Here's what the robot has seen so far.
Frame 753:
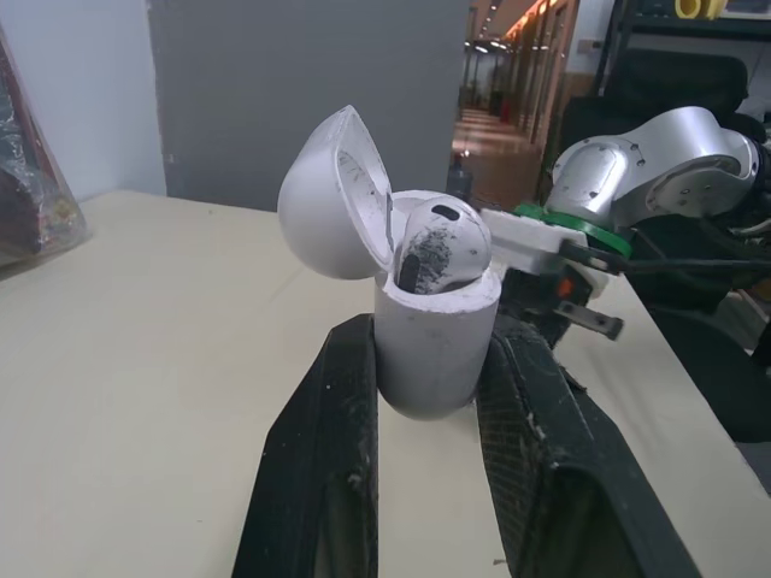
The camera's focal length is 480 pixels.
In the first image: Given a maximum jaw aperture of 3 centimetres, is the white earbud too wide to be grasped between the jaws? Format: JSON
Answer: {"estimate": false}
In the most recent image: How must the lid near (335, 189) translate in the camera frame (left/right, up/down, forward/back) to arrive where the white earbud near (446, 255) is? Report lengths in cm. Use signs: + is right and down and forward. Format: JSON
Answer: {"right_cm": 1.7, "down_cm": 1.0, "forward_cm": 0.3}
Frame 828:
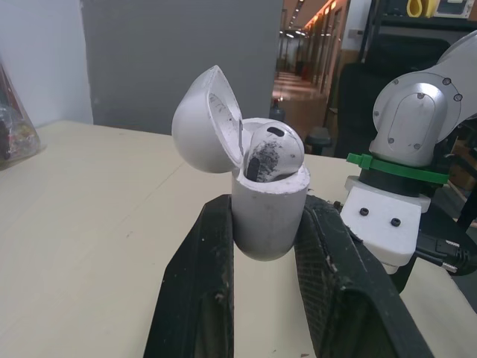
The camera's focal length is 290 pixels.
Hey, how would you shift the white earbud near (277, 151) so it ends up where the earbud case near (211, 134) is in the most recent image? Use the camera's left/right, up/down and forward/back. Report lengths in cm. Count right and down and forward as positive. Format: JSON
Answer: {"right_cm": -1.6, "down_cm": -0.3, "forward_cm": -0.4}
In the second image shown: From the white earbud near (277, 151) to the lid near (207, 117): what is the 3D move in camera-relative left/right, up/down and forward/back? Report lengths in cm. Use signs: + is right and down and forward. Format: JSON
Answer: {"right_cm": -1.7, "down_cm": -0.7, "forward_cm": -0.4}
